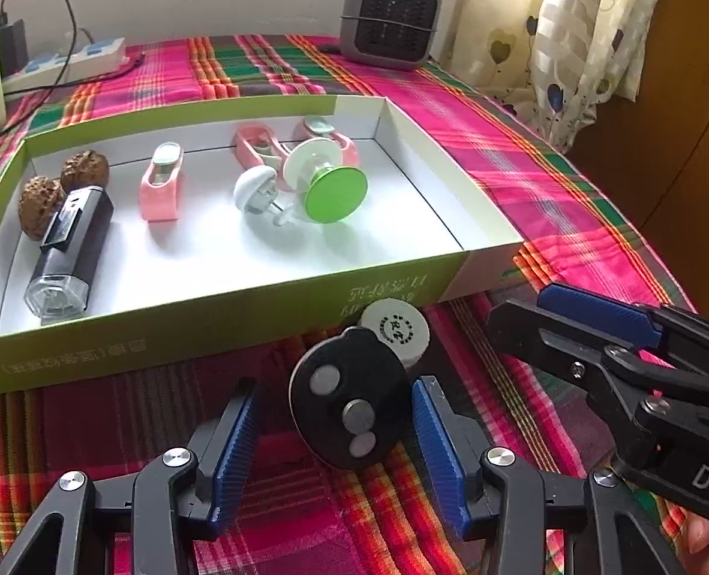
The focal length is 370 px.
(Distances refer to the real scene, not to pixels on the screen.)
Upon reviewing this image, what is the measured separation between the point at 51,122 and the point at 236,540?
33.2 cm

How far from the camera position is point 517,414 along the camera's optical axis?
142 mm

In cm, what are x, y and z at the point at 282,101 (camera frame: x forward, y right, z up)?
(20.6, -4.4, 11.6)

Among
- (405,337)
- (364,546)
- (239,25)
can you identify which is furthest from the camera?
(239,25)

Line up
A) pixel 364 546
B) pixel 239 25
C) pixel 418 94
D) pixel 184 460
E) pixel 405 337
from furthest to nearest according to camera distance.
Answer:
pixel 239 25, pixel 418 94, pixel 405 337, pixel 364 546, pixel 184 460

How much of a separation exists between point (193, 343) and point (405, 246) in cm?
11.6

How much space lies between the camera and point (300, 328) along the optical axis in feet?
0.452

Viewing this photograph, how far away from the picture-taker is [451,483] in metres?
0.075

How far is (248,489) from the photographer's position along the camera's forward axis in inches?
4.07

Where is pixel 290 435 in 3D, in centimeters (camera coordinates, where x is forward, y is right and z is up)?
(11.9, -2.2, -5.1)

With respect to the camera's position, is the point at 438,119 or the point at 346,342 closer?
the point at 346,342

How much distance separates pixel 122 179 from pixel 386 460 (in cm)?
20.0

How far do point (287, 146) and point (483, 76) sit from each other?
1.976 feet

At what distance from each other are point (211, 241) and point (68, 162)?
101 millimetres

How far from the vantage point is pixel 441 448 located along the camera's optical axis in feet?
0.279

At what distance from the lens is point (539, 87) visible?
507 millimetres

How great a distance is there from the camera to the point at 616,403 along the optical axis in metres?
0.072

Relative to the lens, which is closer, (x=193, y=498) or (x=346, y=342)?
(x=193, y=498)

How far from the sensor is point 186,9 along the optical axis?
0.412 m

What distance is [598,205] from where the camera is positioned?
0.298m

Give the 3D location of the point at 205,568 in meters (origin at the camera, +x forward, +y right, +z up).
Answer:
(0.083, -0.045, -0.087)

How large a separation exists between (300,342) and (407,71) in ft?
1.393

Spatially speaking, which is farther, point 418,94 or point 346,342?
point 418,94
